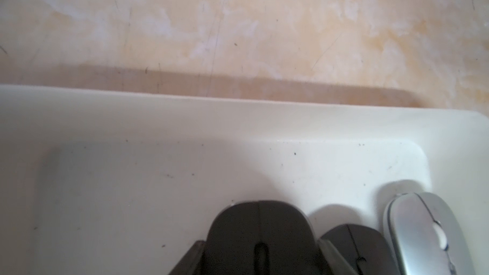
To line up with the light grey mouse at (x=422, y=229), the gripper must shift right.
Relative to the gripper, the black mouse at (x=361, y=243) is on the right.
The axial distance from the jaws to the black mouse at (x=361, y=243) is 0.6 centimeters.
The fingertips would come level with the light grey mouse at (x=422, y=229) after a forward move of 1.6 centimeters.
